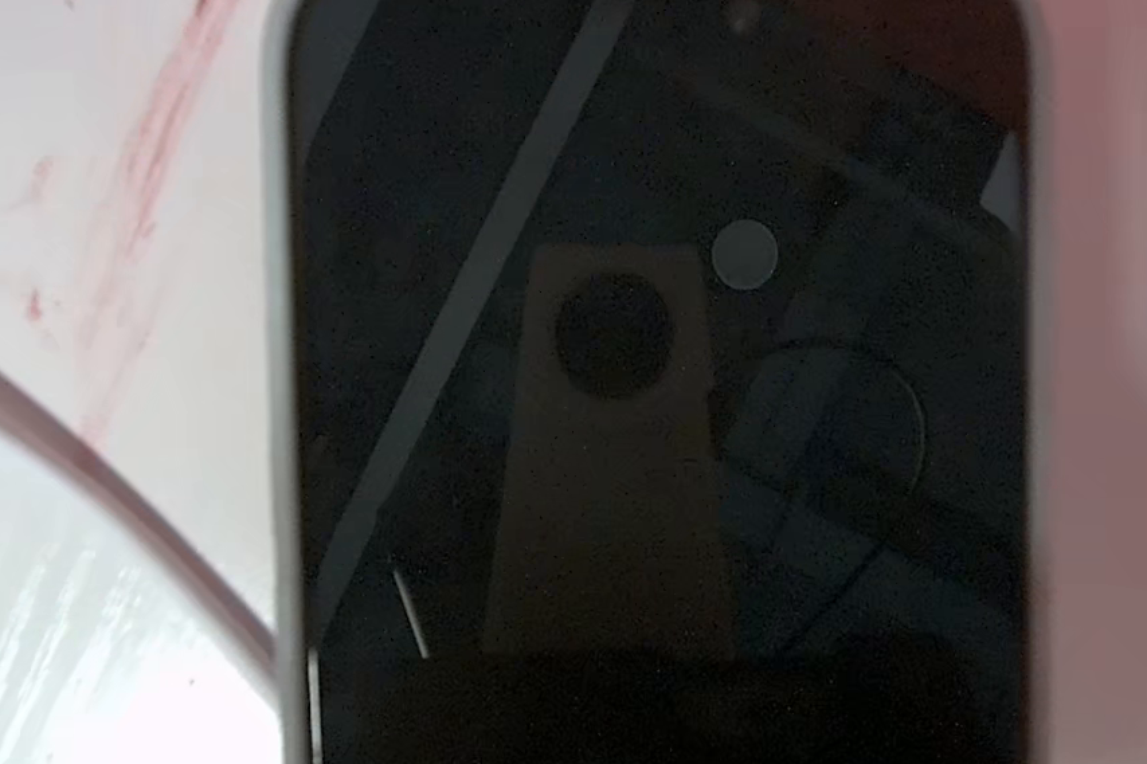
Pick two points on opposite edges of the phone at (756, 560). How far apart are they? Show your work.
Real size: about 6.9 cm
Edge pixels: (281, 562), (1029, 559)
Size in the image = sqrt((1029 - 281)^2 + (562 - 559)^2) = 748 px
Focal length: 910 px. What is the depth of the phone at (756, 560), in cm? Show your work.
Depth = focal length * real size / size in the image = 910 * 6.9 / 748 = 8.4 cm
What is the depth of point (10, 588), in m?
0.119
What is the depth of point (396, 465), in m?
0.082
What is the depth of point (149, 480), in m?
0.119
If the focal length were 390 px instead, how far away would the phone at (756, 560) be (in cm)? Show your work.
Depth = focal length * real size / size in the image = 390 * 6.9 / 748 = 3.6 cm
